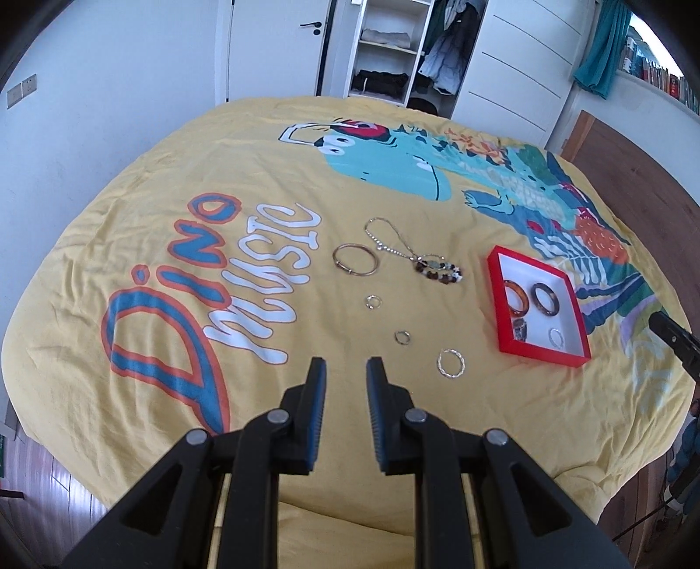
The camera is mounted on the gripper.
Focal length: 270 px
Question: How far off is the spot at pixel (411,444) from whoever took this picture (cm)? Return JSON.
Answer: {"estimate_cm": 7.1}

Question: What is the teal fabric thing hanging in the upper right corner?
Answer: A curtain

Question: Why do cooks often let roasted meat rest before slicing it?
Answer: Resting helps the meat hold on to its juices when it is cut.

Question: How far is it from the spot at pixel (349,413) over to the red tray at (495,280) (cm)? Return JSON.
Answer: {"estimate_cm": 32.3}

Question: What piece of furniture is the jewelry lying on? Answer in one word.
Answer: Bed

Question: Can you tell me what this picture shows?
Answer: A robot gripper reaches over a bed with a yellow cartoon-print cover, where several pieces of jewelry lie loose and in a red-edged box.

